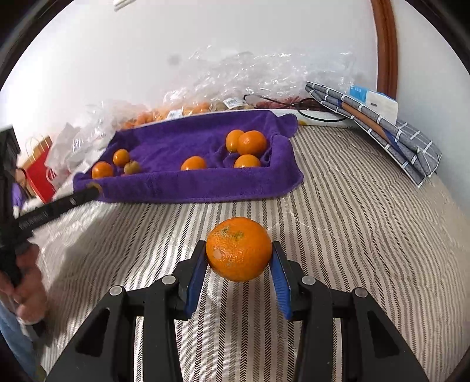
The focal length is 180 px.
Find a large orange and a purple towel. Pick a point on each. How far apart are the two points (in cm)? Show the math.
Large orange: pixel (238, 247), depth ~ 9.5 cm
Purple towel: pixel (160, 147), depth ~ 31.7 cm
Difference across the image ~ 19.6 cm
Depth difference = 31.7 - 9.5 = 22.2 cm
Distance = sqrt(difference across the image**2 + depth difference**2) = sqrt(19.6**2 + 22.2**2) = 29.6 cm
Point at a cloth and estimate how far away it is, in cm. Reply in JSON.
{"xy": [356, 224], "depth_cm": 15.3}
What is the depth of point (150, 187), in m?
0.196
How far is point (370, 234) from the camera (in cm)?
14.2
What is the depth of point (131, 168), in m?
0.240
